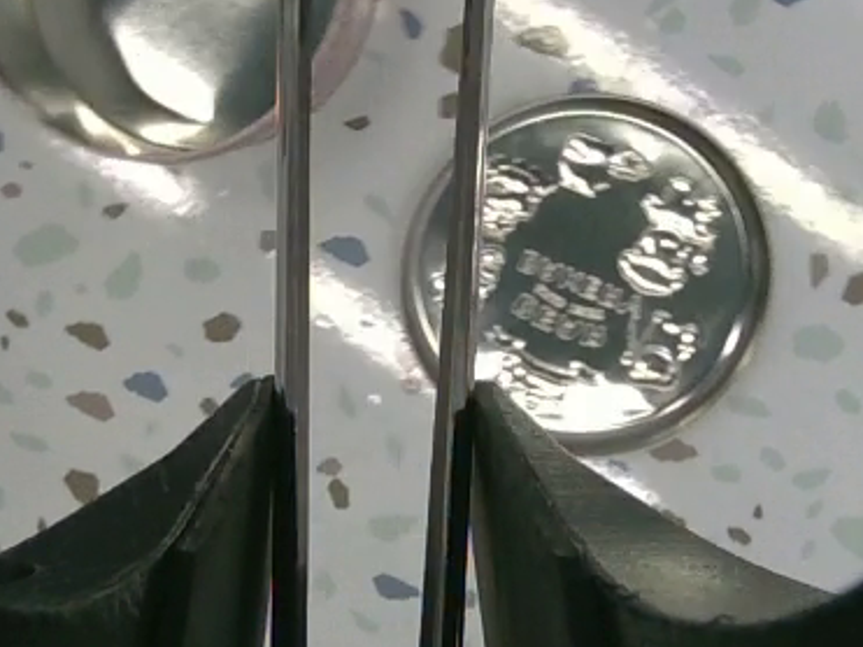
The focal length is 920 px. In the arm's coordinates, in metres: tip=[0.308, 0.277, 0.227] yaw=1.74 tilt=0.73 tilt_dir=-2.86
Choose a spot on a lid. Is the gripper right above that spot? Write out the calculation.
Lid: at (624, 236)
Going straight down, the gripper lands at: (435, 258)
Gap right in the picture ≈ 0.072 m
Gap up in the picture ≈ 0.009 m
Picture right, in the arm's axes = (cos(yaw), sin(yaw)) = (cos(1.74), sin(1.74)) = (-0.168, 0.986)
Picture up, in the arm's axes = (-sin(yaw), cos(yaw)) = (-0.986, -0.168)
Move = gap right · picture right + gap up · picture up = 0.072 · (-0.168, 0.986) + 0.009 · (-0.986, -0.168) = (-0.021, 0.069) m
Target = tip + move = (0.308, 0.277) + (-0.021, 0.069) = (0.287, 0.346) m
Length of the move = √((-0.021)² + 0.069²) = 0.072 m
Lined up (within 0.02 m)? 0.072 ≥ 0.02, so no
